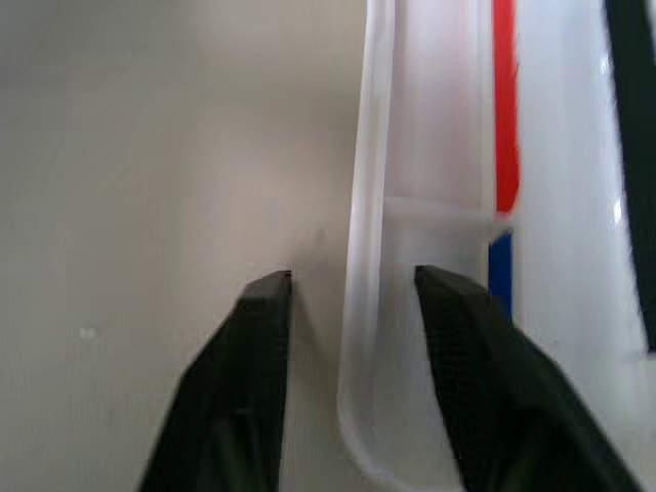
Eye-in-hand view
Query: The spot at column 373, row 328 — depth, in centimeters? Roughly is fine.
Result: 10
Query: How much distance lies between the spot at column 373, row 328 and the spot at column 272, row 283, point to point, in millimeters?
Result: 31
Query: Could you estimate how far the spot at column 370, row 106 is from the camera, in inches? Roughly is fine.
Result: 5
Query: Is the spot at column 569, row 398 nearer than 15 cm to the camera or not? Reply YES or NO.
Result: YES
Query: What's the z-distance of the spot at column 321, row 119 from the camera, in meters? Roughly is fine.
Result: 0.12
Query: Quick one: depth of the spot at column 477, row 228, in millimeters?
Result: 115
